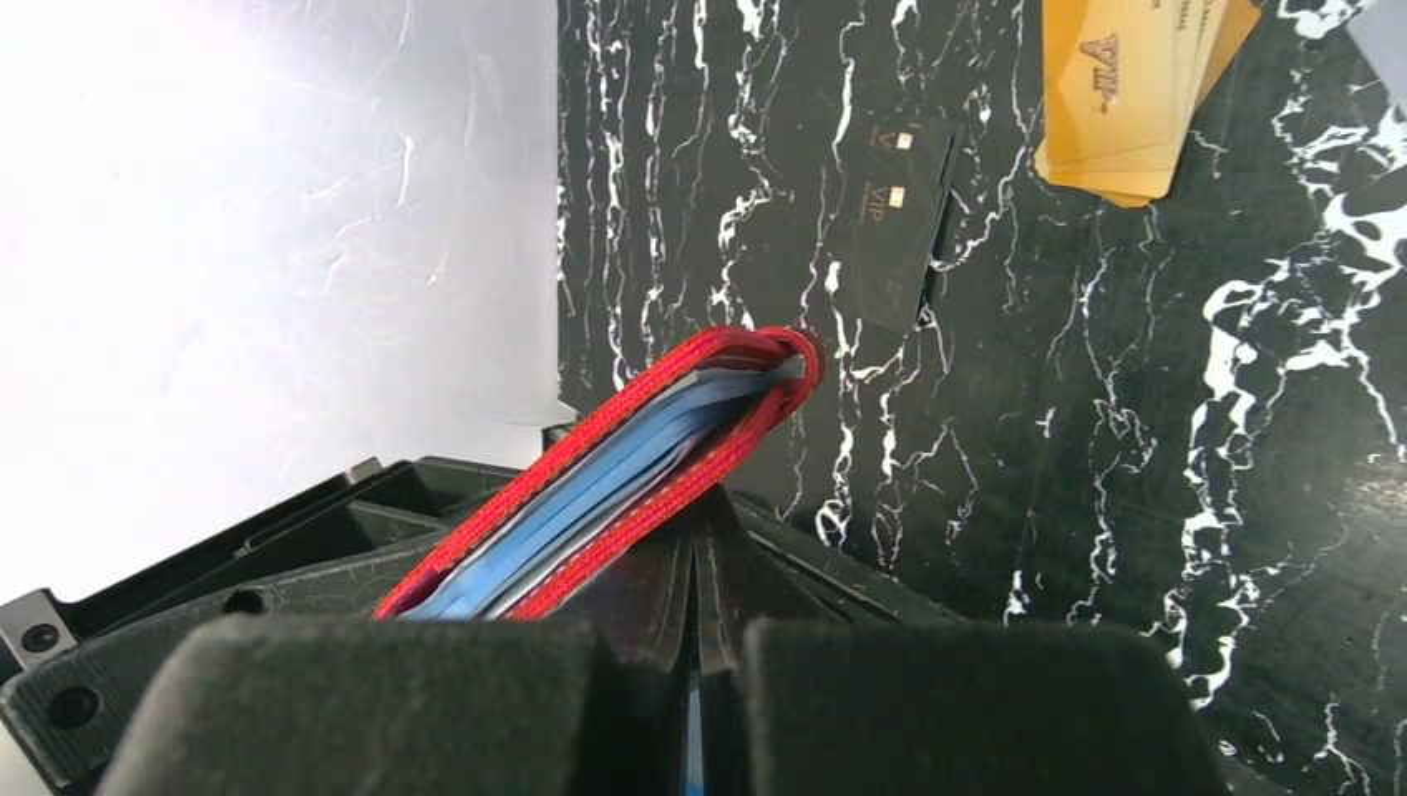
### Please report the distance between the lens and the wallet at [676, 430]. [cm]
11.5 cm

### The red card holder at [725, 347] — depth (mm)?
117 mm

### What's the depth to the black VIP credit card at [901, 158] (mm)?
408 mm

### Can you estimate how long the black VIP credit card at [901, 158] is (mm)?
118 mm

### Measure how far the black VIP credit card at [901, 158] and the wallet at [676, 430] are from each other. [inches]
13.6 in

